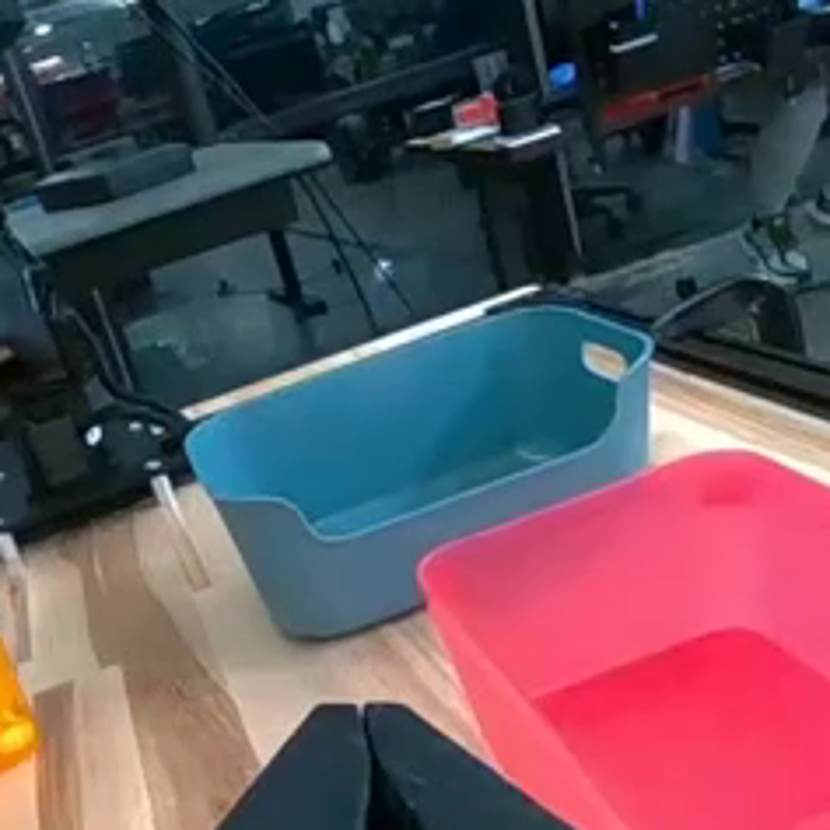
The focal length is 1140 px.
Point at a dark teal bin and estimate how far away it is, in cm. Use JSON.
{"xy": [457, 432], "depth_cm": 61.3}
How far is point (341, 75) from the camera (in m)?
3.47
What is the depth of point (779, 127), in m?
2.92
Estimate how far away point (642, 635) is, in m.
0.42
